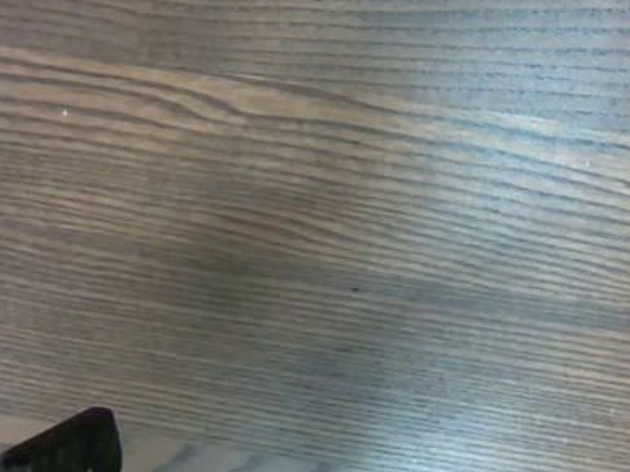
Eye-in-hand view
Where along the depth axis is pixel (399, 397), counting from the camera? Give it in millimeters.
~231 millimeters
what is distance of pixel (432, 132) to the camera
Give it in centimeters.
~21.4 centimeters
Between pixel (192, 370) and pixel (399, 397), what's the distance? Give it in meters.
~0.093 meters
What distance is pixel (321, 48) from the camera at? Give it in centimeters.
~21.6 centimeters
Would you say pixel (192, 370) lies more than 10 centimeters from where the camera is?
yes
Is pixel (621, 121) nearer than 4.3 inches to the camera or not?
no
